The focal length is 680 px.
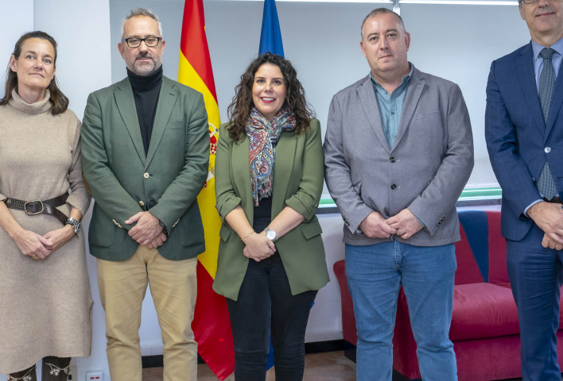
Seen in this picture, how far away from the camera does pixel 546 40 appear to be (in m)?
2.67

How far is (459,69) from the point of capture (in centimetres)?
510

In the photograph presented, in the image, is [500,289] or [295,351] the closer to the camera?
[295,351]

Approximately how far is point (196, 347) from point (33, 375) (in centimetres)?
74

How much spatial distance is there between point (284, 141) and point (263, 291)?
612mm

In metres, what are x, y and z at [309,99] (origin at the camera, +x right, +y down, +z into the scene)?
(0.19, -0.64, 4.81)

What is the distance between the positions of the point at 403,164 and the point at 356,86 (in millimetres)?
423

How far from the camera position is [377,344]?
2860 millimetres

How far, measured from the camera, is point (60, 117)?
2.95 m

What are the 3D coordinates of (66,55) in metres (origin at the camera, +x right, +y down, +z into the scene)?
(-1.13, -0.71, 3.51)

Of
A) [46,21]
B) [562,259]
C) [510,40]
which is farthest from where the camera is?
[510,40]

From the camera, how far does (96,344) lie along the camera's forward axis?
3528 millimetres

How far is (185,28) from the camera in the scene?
365 centimetres

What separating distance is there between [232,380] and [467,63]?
2854 millimetres

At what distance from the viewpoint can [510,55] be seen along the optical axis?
275 cm

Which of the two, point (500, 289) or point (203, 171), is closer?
point (203, 171)

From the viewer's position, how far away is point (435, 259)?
9.04ft

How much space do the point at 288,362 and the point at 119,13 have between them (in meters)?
2.71

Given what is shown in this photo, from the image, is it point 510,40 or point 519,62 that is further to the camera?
point 510,40

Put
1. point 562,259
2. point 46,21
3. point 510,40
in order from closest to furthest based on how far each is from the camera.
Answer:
point 562,259 < point 46,21 < point 510,40

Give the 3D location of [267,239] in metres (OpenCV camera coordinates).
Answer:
(-0.06, 0.19, 2.66)

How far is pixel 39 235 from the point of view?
2.78 meters

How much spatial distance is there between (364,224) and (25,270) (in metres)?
1.42
